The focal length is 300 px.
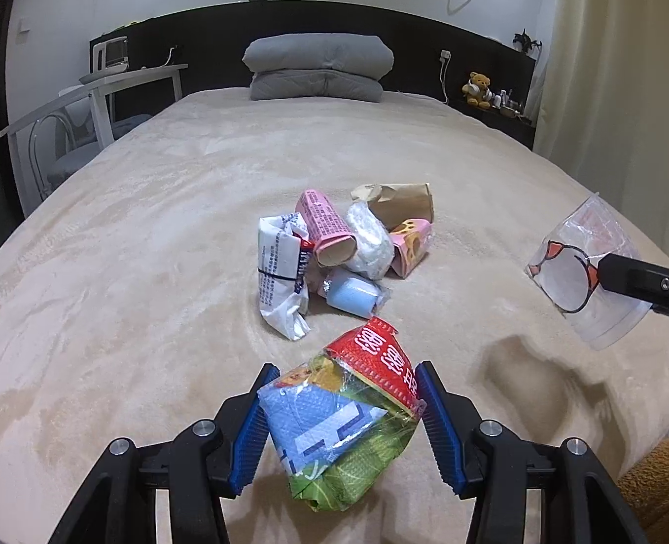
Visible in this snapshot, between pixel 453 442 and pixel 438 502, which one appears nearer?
pixel 453 442

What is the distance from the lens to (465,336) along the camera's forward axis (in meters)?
0.223

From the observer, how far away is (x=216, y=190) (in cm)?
38.4

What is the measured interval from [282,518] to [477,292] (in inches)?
9.68

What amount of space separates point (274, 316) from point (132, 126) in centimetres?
159.3

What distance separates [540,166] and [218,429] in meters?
0.978

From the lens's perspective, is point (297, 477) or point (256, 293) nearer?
point (297, 477)

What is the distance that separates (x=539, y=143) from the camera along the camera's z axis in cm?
156.3

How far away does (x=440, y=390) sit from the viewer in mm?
92

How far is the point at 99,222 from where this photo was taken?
320mm

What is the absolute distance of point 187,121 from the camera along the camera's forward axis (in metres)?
0.817

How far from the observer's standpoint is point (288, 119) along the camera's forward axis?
0.776 meters

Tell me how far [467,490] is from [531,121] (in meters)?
2.333

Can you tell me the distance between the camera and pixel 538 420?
0.169 meters

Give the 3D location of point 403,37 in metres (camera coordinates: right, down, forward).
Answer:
(0.392, -1.456, 1.437)

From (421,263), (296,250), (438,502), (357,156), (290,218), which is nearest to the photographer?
(438,502)

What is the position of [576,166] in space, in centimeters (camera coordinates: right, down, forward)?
(141.9, -66.8, 131.1)

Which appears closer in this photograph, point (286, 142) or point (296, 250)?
point (296, 250)

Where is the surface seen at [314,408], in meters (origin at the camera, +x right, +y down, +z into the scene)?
(-0.007, 0.042, 0.088)

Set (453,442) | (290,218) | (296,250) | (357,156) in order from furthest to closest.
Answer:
1. (357,156)
2. (290,218)
3. (296,250)
4. (453,442)

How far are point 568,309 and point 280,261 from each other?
182mm

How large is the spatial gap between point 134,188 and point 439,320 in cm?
47.1

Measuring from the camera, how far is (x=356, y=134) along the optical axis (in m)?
0.660
